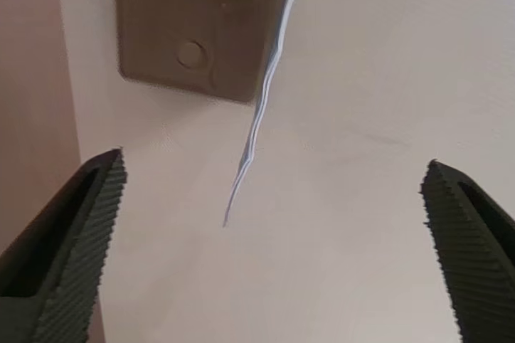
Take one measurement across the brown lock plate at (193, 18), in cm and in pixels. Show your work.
Actual size ≈ 7.9 cm
Opposite edges: (117, 18), (279, 18)
Size in the image = 279 − 117 = 162 px
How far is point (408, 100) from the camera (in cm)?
21.8
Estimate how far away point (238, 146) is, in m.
0.265
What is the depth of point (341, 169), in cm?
25.3
